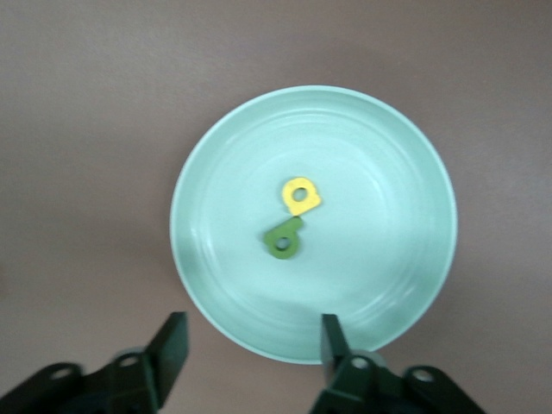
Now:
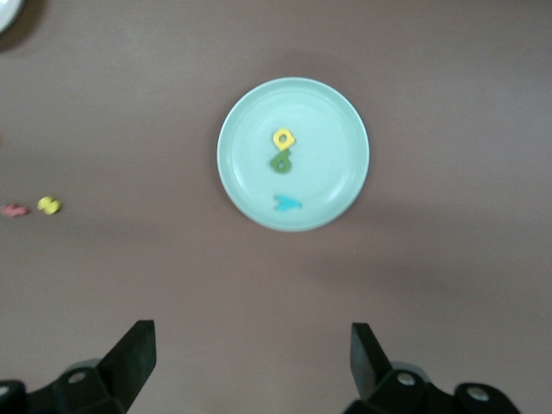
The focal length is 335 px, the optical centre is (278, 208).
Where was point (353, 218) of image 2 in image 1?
[397, 351]
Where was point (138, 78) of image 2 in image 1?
[61, 45]
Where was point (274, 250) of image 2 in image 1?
[250, 381]
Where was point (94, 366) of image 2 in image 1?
on the gripper
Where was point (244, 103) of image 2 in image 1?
[240, 120]
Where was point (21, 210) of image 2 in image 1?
out of view
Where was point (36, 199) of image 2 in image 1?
out of view
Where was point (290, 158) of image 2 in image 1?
[306, 231]
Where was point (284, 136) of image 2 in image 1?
[302, 191]
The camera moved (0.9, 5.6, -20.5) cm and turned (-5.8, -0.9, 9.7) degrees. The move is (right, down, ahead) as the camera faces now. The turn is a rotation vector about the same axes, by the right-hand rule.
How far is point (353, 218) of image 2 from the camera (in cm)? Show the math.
Match in image 1: (397, 351)
Lens distortion: small
Corrected for the turn = (397, 351) rotated by (5.8, 0.9, -9.7) degrees = (418, 292)
Disparity in y = 292 - 218 = 74 px
Pixels from centre = 292 - 208 = 84 px
Depth = (focal length * move down - pixels from centre * move ahead) / disparity = (335 * 5.6 - 84 * (-20.5)) / 74 = (1876 - (-1722)) / 74 = 3598 / 74 = 48.6 cm
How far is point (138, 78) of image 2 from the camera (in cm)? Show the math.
Match in image 1: (61, 45)
Lens distortion: small
Corrected for the turn = (61, 45) rotated by (5.8, 0.9, -9.7) degrees = (30, 44)
Disparity in x = 30 - 138 = -108 px
Pixels from centre = 30 - 278 = -248 px
Depth = (focal length * move right - pixels from centre * move ahead) / disparity = (335 * 0.9 - (-248) * (-20.5)) / (-108) = (301.5 - 5084) / (-108) = -4782.5 / (-108) = 44.3 cm
